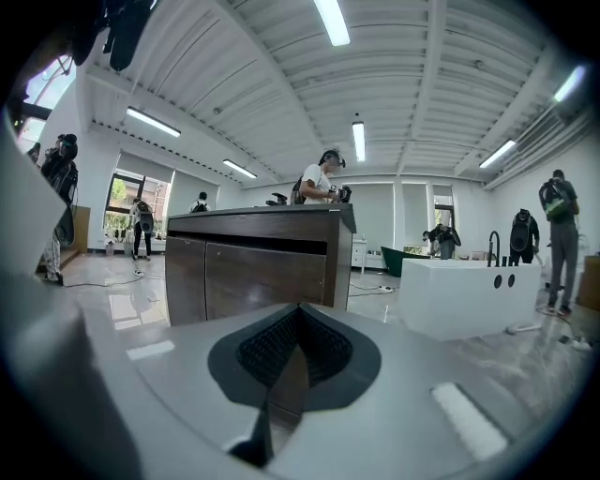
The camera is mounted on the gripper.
Prompt: Between the point at (427, 251) and the point at (232, 310), what's closest to the camera?
Response: Of the point at (232, 310) and the point at (427, 251), the one nearer the lens is the point at (232, 310).

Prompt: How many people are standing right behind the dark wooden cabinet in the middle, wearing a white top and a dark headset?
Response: Just one

Prompt: How far is the cabinet at (252, 272) from where the picture was taken (meters)?
Response: Measured from the camera, the cabinet at (252, 272) is 0.30 metres away.

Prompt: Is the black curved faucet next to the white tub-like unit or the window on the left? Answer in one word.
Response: Unit

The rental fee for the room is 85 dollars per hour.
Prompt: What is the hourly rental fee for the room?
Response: 85 dollars

Prompt: What's the depth of the point at (217, 226) in this frame (meters)?
Response: In this image, the depth of the point at (217, 226) is roughly 0.36 metres.

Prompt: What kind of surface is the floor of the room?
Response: Shiny, light-coloured floor

